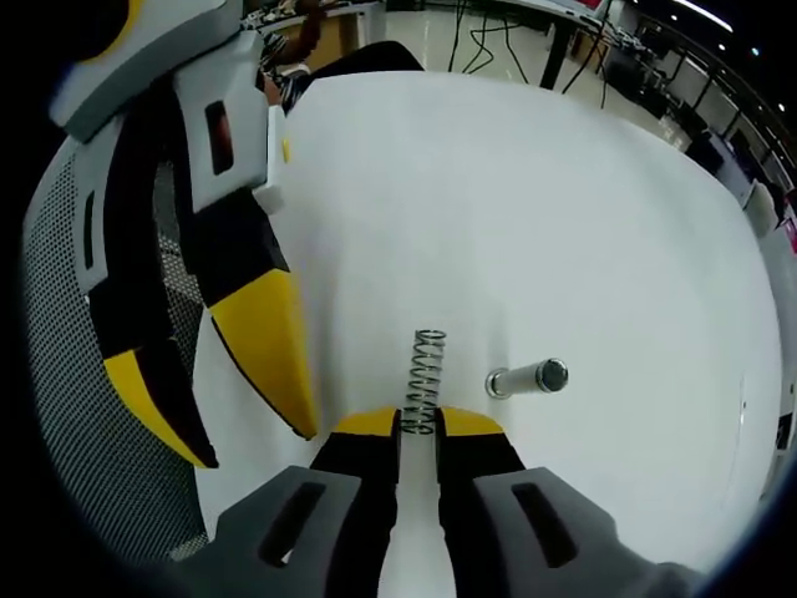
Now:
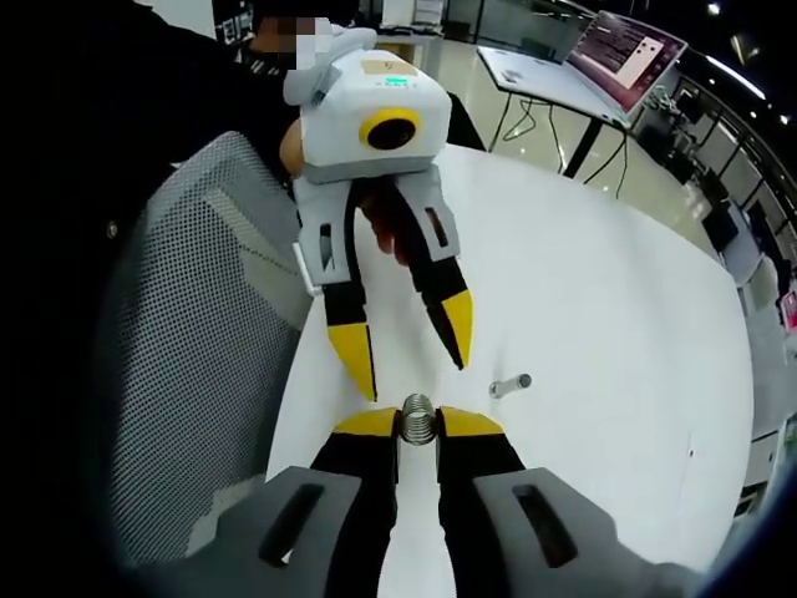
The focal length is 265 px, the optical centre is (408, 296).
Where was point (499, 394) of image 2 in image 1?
[504, 393]
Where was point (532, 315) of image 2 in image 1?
[536, 249]
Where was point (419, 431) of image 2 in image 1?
moved
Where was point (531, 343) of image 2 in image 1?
[543, 292]
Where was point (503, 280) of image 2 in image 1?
[481, 203]
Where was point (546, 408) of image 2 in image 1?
[582, 396]
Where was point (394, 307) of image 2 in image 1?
[309, 271]
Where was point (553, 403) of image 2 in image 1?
[593, 385]
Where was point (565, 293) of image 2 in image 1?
[577, 213]
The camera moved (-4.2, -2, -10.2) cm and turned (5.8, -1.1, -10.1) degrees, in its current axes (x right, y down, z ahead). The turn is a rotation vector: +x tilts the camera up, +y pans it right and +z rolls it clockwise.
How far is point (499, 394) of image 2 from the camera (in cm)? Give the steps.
Same point in image 1: (504, 393)
Lens distortion: too large to triangulate
Depth ≈ 20.9 cm
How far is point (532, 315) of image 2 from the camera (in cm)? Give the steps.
Same point in image 1: (536, 249)
Lens distortion: too large to triangulate
Depth ≈ 26.1 cm
